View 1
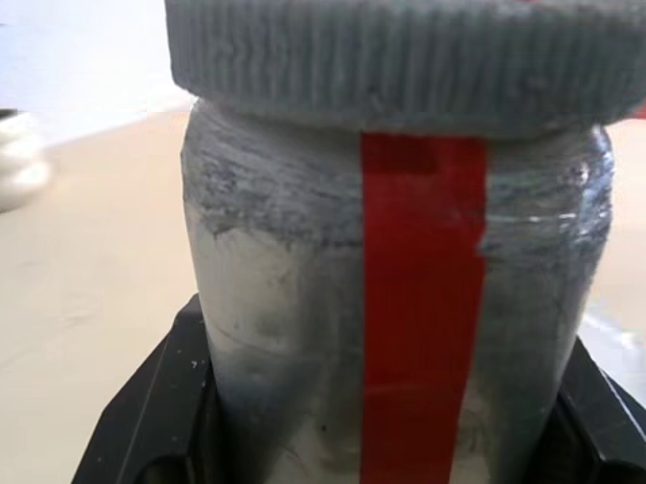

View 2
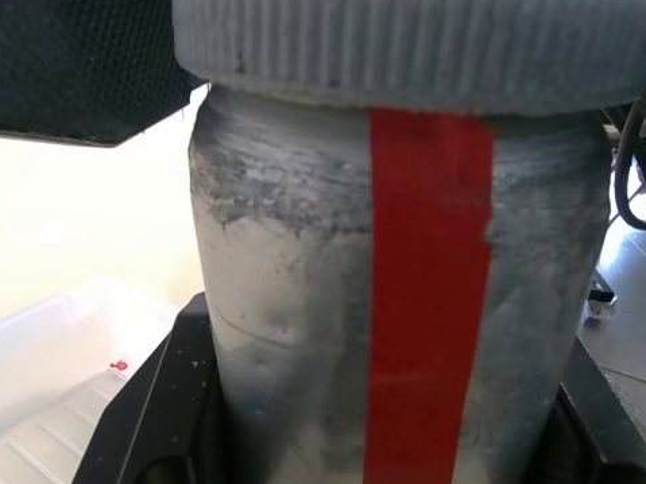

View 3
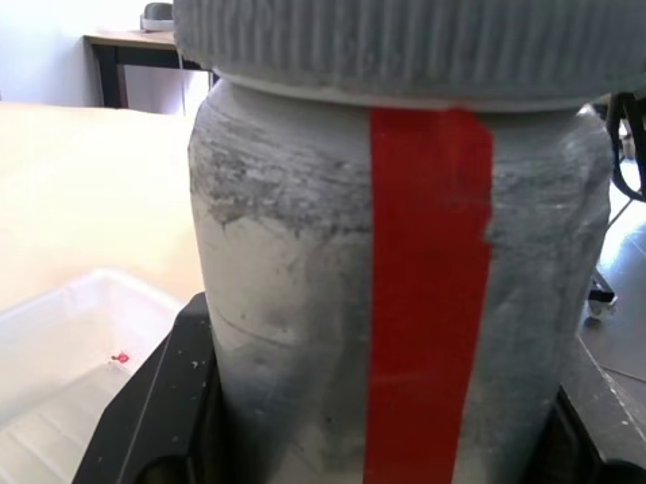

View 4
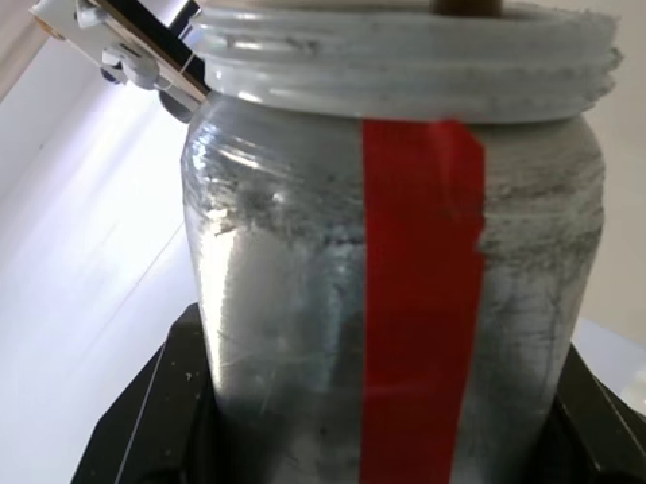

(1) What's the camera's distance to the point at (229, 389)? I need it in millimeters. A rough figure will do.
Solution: 62 mm
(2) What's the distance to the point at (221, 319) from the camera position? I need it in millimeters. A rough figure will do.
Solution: 60 mm
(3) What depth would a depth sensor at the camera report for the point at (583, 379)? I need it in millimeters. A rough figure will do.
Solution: 67 mm
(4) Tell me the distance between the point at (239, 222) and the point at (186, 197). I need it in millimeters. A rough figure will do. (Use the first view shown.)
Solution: 9 mm
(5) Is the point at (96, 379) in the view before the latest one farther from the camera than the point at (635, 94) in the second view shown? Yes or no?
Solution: yes
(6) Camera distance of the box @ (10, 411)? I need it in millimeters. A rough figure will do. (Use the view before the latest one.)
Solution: 223 mm
